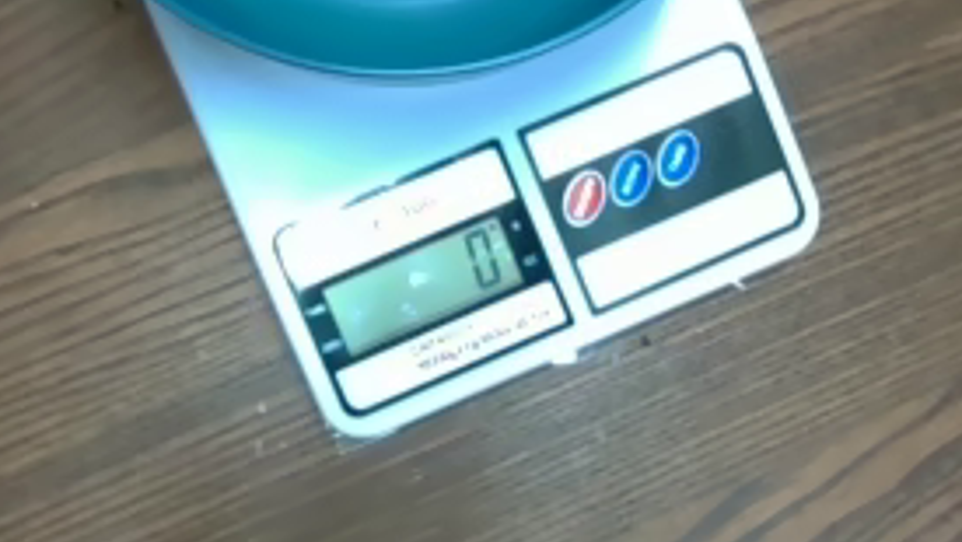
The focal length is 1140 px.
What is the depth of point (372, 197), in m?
0.310
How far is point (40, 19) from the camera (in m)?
0.329
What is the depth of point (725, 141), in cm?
31.9
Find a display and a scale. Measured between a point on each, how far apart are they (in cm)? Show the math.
Display: pixel (390, 302), depth: about 31.2 cm
Scale: pixel (508, 208), depth: about 31.4 cm
Offset in the image plane: about 4.2 cm
Depth offset = 31.4 - 31.2 = 0.2 cm
Distance = sqrt(offset in the image plane^2 + depth offset^2) = sqrt(4.2^2 + 0.2^2) = 4.2 cm
